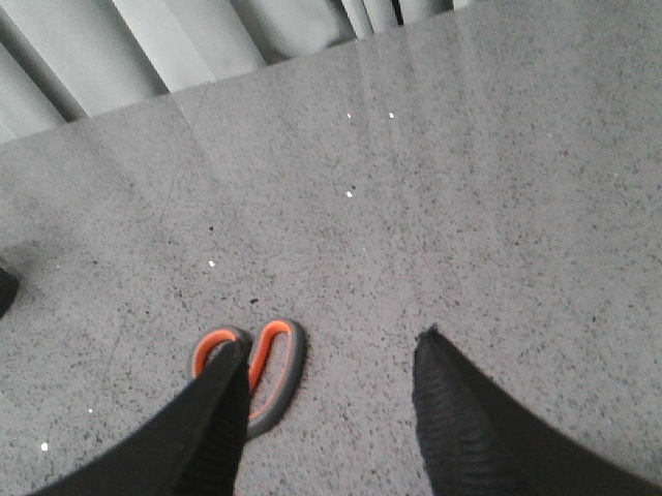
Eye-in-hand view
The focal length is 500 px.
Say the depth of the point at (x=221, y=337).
0.331m

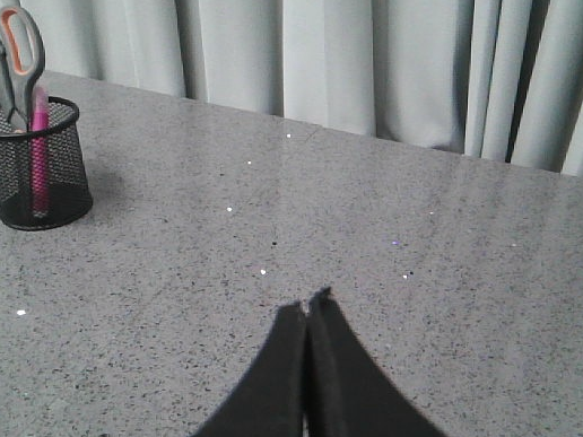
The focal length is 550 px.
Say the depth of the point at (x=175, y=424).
0.347m

